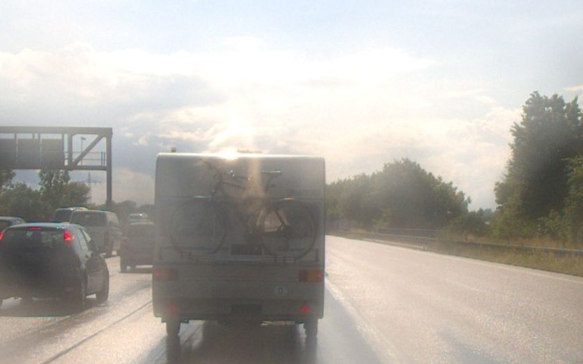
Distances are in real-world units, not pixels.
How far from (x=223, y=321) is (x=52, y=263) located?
5.75 m

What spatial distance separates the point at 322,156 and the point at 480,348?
3079mm

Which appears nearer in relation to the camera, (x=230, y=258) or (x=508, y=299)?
(x=230, y=258)

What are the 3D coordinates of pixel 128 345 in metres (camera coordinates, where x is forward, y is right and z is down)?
(13.91, -2.03, 1.95)

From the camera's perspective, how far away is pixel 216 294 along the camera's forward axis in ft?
44.5

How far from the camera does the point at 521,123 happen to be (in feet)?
213

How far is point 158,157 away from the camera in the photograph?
13.8 m

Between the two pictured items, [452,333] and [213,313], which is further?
[452,333]

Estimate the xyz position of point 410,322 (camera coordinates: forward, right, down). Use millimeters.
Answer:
(17824, 1903, 2156)

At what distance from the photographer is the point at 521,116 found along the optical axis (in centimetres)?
6500

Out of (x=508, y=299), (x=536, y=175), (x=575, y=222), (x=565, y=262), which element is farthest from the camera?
(x=536, y=175)

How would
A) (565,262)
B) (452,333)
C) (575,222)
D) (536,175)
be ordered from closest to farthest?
(452,333)
(565,262)
(575,222)
(536,175)

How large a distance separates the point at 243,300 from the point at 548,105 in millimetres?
52055

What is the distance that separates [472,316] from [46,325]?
23.5 ft

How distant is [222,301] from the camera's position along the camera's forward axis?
13548 mm

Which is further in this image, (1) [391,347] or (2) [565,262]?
(2) [565,262]

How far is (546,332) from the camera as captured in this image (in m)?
16.1

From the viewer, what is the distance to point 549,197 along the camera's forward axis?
61.0 m

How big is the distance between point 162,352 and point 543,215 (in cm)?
5029

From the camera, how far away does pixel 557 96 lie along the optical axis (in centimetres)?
6306

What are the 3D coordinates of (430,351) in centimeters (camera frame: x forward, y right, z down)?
(1366, 171, 200)

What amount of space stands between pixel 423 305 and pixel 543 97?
143 feet

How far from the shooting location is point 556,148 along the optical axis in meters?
61.7
